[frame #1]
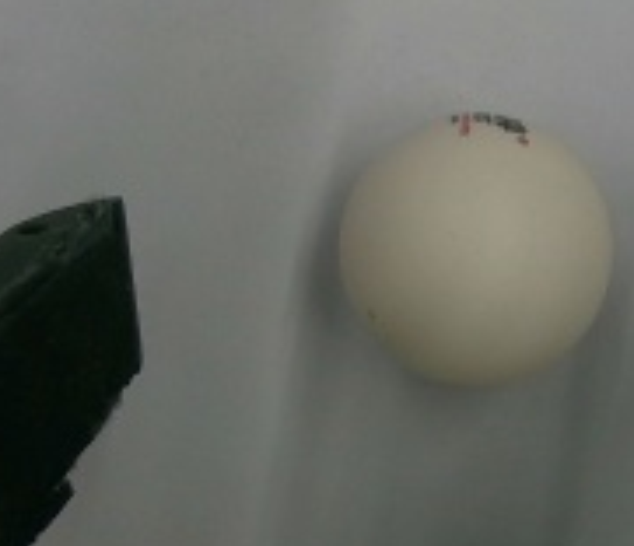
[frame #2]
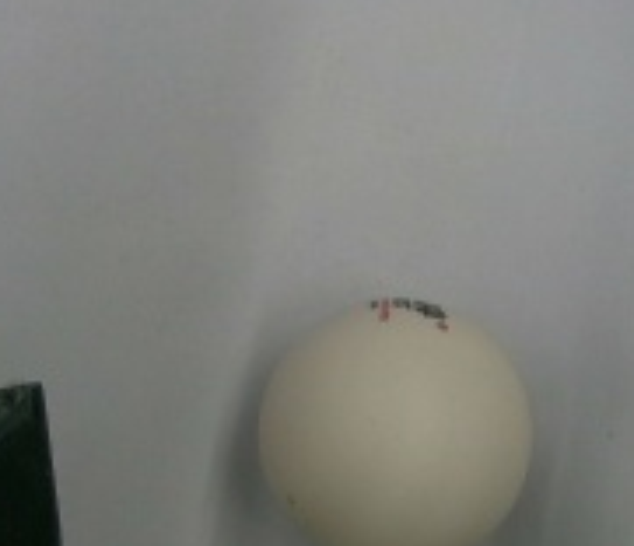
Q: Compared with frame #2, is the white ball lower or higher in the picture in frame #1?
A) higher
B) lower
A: A) higher
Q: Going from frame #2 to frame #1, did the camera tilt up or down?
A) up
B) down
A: B) down
